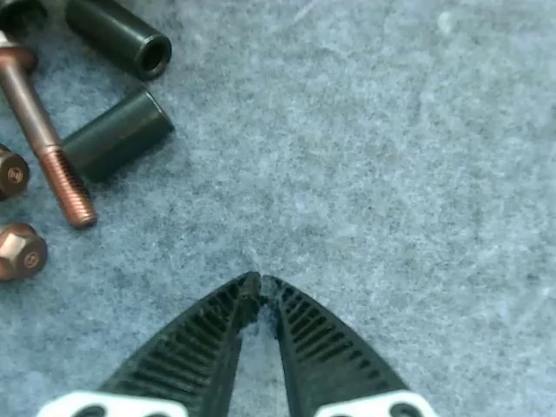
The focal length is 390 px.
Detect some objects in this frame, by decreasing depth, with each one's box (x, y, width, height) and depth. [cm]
1. copper bolt: [0, 30, 96, 198], 14.0 cm
2. copper bolt: [0, 145, 30, 56], 13.5 cm
3. black metal cylinder: [66, 0, 105, 81], 13.4 cm
4. black metal cylinder: [63, 89, 111, 93], 13.2 cm
5. copper bolt: [0, 223, 48, 58], 12.4 cm

